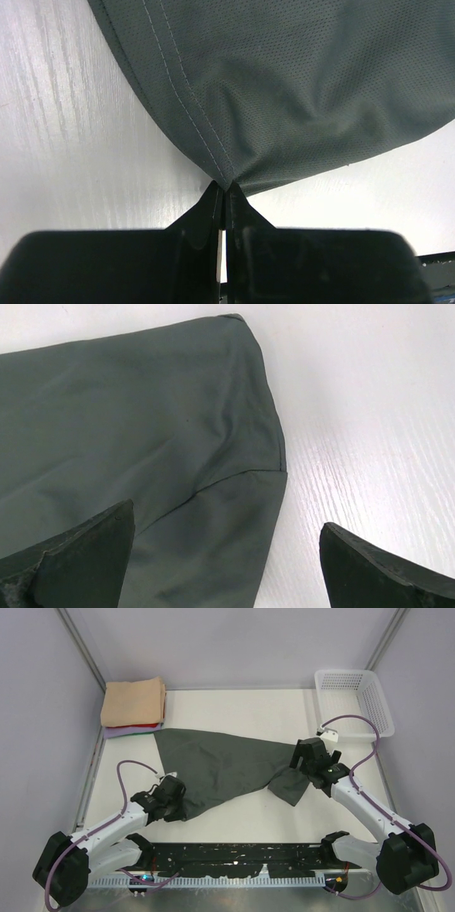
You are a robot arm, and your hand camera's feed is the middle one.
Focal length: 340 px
Along the approach axis only, how far from the fingertips to the sleeve seen at (224, 559)?

3.7 cm

